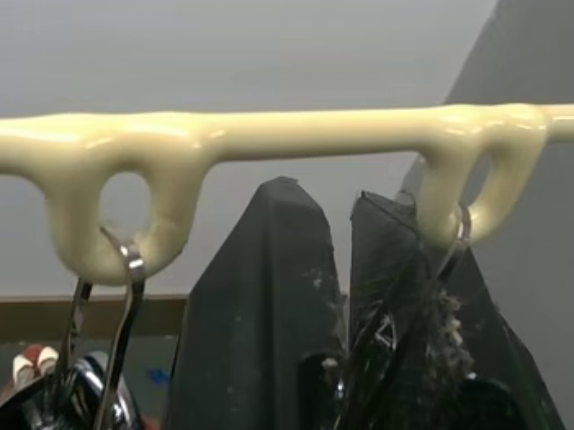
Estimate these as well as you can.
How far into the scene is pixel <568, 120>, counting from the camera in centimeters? Roughly 8.5 cm from the viewpoint.
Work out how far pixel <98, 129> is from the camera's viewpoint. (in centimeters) Pixel <98, 129> sits about 6.9 cm away.
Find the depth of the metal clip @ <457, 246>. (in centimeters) About 8.0 cm from the camera.
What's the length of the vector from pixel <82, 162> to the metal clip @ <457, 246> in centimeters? Close to 4.5 cm.
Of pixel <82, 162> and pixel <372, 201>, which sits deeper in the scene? Pixel <372, 201> is further.
